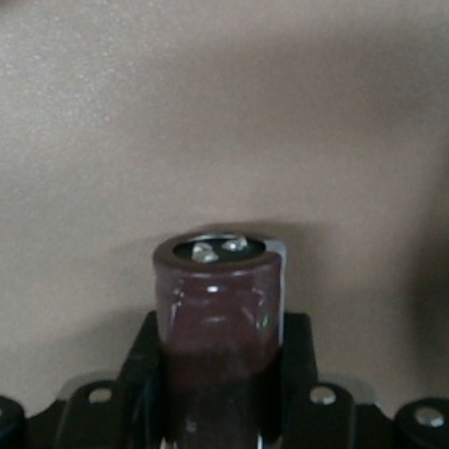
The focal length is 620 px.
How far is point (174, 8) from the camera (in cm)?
15.7
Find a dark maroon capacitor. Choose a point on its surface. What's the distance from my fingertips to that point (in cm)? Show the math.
Where the fingertips would meet: at (225, 370), depth ≈ 16.4 cm
Dark maroon capacitor: at (218, 281), depth ≈ 13.1 cm
Ahead = object depth - fingertip depth = 13.1 - 16.4 = -3.3 cm
Right of the fingertips ≈ 0.1 cm
Down from the fingertips ≈ -3.2 cm
Straight-line distance = sqrt(ahead^2 + right^2 + down^2) = sqrt((-3.3)^2 + 0.1^2 + (-3.2)^2) = 4.6 cm
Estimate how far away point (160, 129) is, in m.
0.160
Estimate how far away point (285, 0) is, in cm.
15.7
